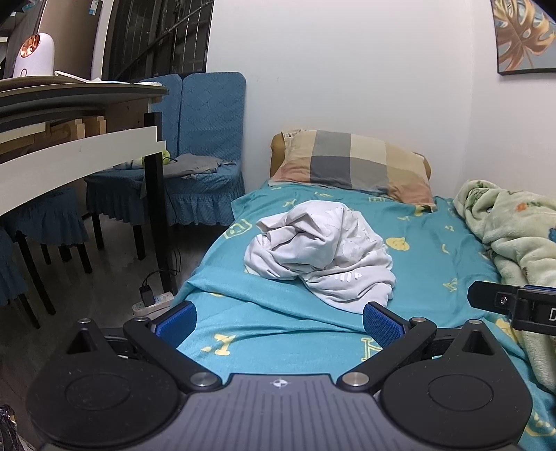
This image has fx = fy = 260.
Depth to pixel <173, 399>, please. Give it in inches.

Looks like 1.9 inches.

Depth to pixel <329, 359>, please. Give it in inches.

Looks like 11.6 inches.

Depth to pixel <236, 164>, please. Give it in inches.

Looks like 50.2 inches.

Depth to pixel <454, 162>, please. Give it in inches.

Looks like 49.1 inches.

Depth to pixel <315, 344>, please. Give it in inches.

Looks like 12.5 inches.

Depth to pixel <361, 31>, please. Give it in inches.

Looks like 39.5 inches.

